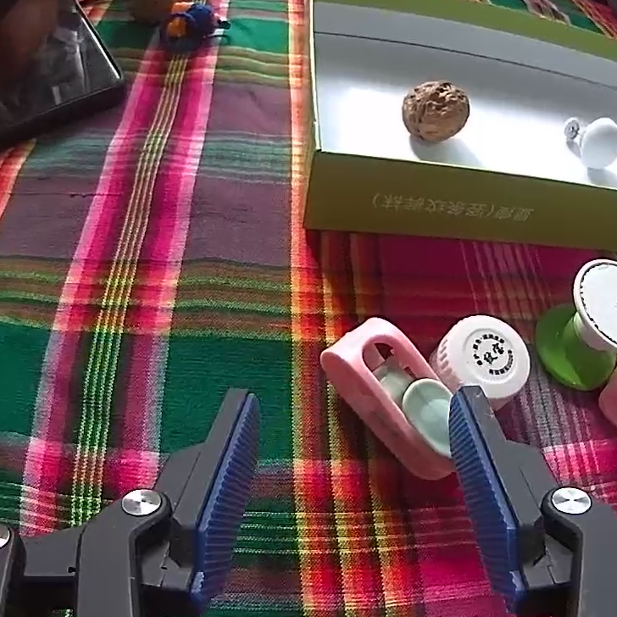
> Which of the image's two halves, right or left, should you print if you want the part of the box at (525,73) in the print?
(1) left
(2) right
(2) right
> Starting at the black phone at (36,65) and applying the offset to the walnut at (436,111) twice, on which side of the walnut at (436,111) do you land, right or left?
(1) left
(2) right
(2) right
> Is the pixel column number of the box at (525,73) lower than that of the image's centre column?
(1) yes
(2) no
(2) no
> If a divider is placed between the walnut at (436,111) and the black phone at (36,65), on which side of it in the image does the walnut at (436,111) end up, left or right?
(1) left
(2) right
(2) right
